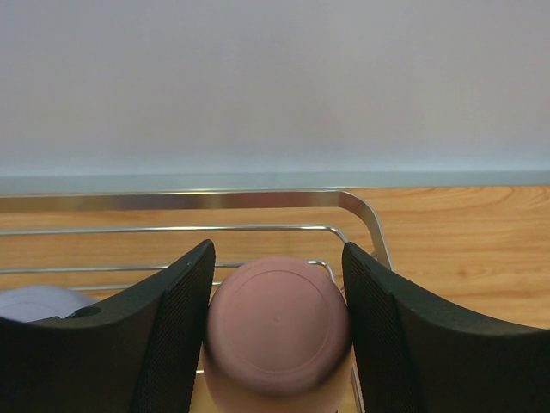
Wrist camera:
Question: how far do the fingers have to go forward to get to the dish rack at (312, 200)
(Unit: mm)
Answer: 43

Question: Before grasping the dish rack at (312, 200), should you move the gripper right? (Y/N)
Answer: Y

